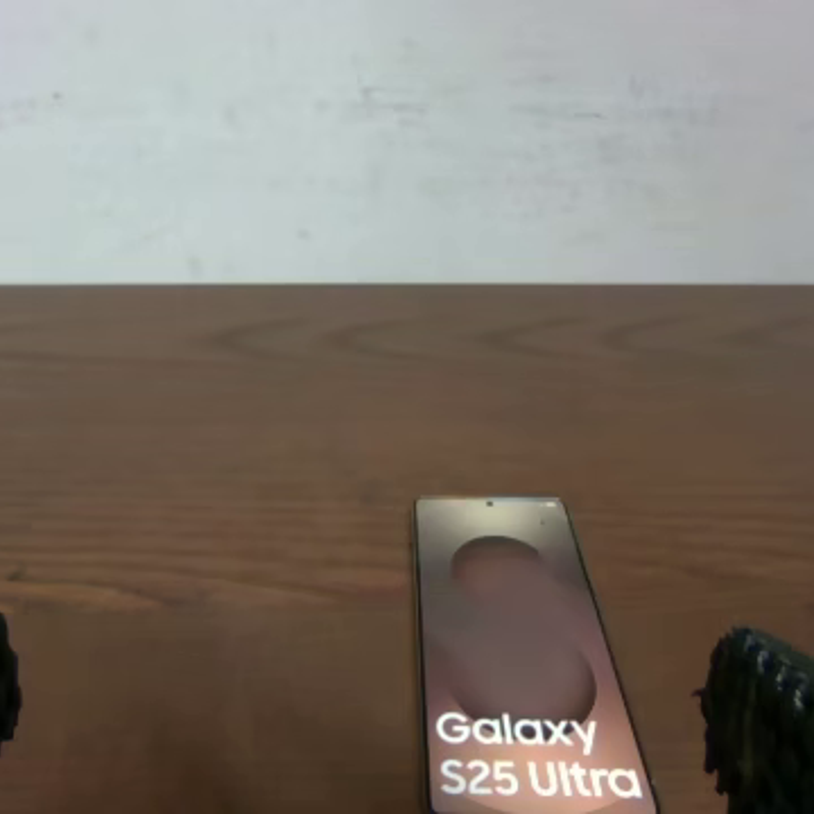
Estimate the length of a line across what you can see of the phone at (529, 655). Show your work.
Real size ≈ 7.6 cm
Edge pixels: (418, 661), (608, 652)
Apparent size = √((608 - 418)² + (661 - 652)²) = 190 px
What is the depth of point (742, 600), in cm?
33.1
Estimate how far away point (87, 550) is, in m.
0.344
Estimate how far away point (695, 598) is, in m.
0.331
